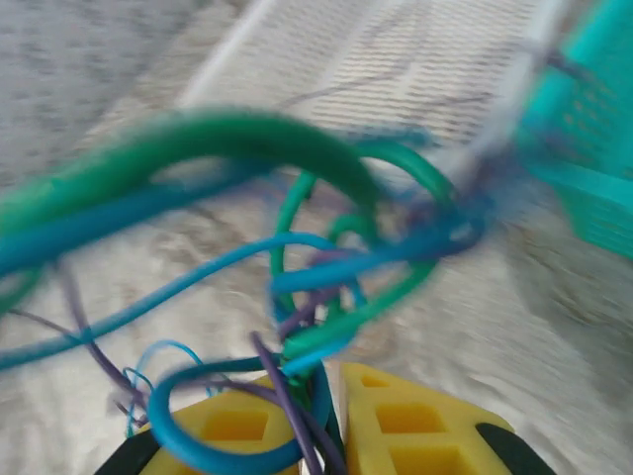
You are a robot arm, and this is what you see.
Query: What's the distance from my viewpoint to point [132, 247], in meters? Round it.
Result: 0.42 meters
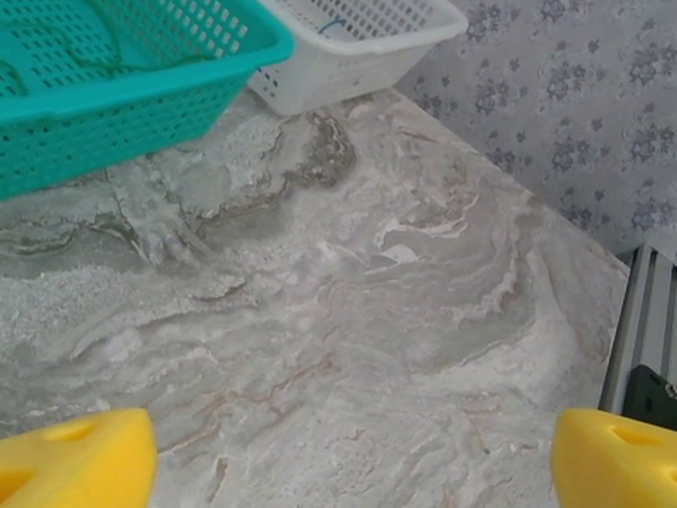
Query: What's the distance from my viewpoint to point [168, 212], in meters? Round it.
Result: 0.39 meters
